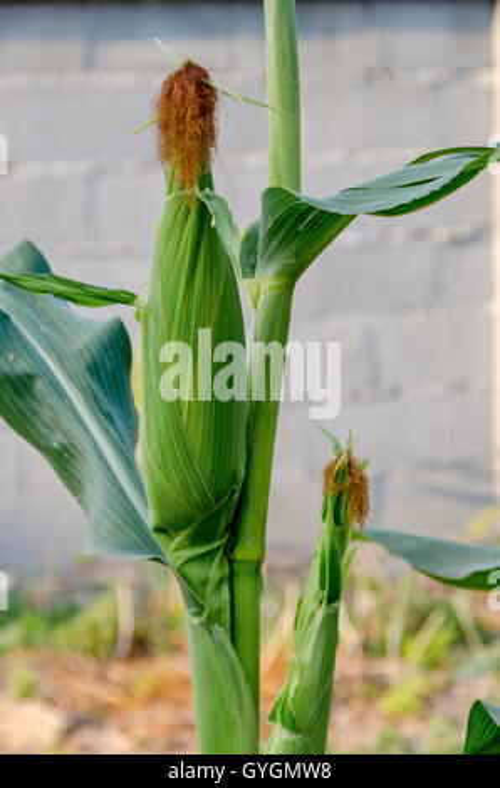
<question>How long is the smaller corn cob located at [319, 616] at its longest point in millimetres? No need to be exact.</question>
<answer>185</answer>
<question>depth from camera for the smaller corn cob located at [319, 616]
Measure in millimetres. No need to be exact.</question>
<answer>982</answer>
